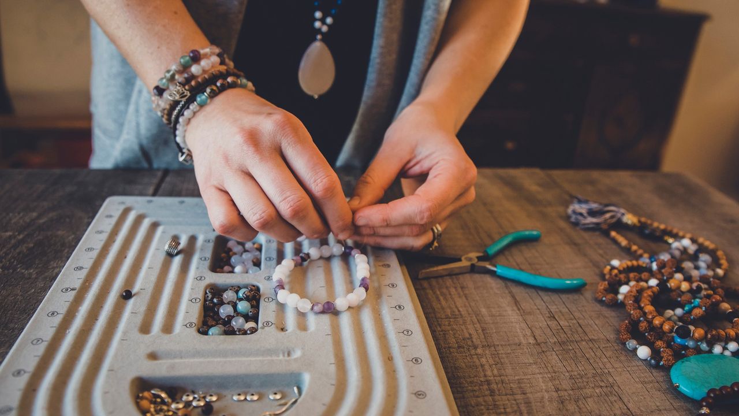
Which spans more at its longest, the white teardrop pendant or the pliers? pliers
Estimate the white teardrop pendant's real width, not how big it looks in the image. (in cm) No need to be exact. 3
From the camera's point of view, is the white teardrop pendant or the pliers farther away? white teardrop pendant
